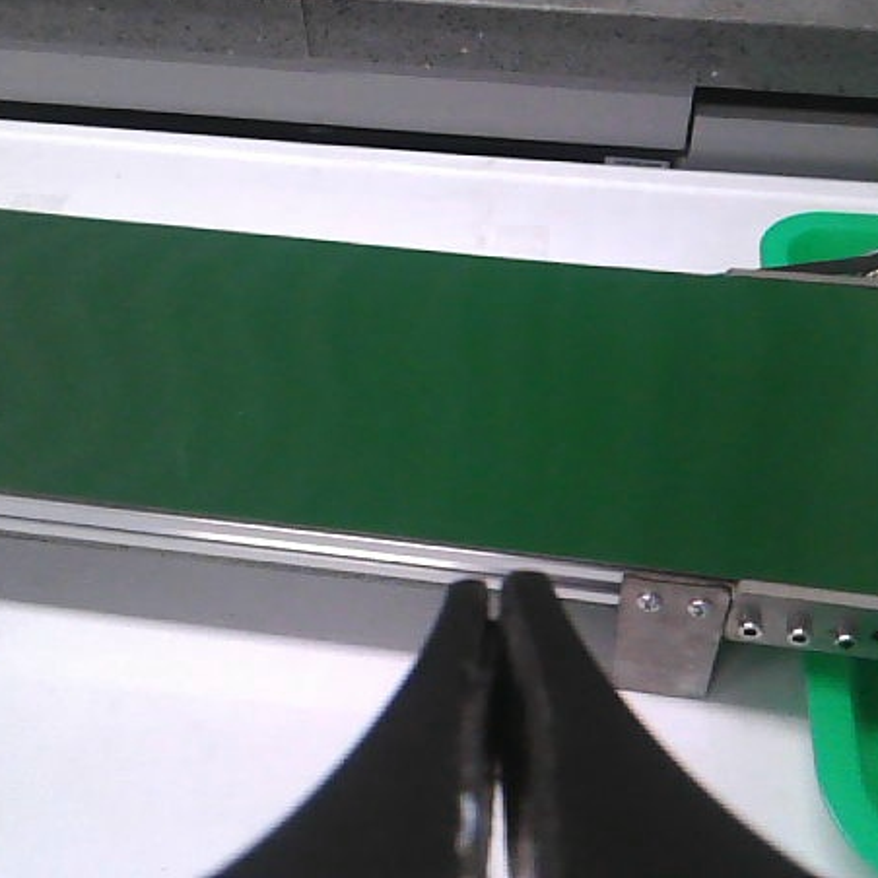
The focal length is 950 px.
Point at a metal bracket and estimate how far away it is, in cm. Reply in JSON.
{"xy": [669, 620], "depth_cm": 30.2}
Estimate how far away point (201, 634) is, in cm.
35.6
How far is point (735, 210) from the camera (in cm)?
54.0
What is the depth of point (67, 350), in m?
0.361
